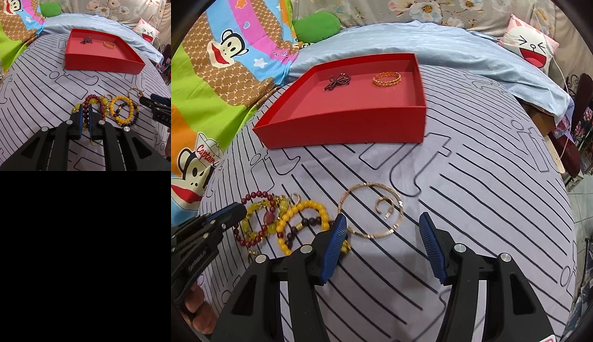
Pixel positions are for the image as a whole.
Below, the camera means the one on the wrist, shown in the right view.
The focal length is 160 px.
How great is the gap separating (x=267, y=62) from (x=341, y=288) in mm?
722

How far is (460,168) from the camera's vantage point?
16.2cm

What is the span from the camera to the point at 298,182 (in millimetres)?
176

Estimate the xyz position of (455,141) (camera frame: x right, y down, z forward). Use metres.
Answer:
(0.088, -0.043, 0.183)

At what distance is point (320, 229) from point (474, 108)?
273mm

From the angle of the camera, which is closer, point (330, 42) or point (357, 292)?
point (357, 292)

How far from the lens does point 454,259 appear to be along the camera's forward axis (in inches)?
2.70

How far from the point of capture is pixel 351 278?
11.7cm

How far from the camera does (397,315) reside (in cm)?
9.5

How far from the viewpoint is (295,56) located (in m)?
0.47

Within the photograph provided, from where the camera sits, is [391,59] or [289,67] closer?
[391,59]

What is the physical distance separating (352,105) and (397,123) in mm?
126

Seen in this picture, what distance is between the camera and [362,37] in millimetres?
532

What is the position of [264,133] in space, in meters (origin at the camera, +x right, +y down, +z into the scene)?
(-0.170, -0.062, 0.183)

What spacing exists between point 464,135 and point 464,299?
190 mm

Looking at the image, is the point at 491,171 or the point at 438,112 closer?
the point at 491,171

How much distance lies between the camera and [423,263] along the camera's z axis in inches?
4.65
